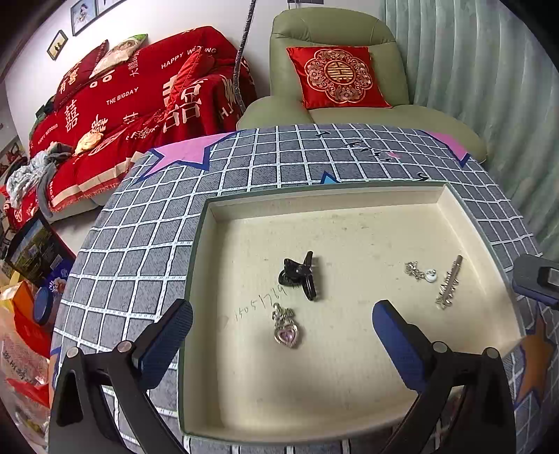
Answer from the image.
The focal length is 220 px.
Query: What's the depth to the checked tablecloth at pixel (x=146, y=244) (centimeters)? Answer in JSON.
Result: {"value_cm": 22.5}
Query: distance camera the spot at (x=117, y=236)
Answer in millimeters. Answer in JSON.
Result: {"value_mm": 239}
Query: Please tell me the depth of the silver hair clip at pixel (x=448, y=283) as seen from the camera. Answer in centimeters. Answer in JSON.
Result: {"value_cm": 16.2}
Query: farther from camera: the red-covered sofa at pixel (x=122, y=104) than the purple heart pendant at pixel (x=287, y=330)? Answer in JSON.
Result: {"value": true}
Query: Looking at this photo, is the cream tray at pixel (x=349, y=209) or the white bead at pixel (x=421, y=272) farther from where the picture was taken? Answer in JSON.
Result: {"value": "cream tray"}
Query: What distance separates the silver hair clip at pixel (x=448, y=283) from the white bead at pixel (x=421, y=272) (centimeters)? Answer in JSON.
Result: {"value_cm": 3.4}
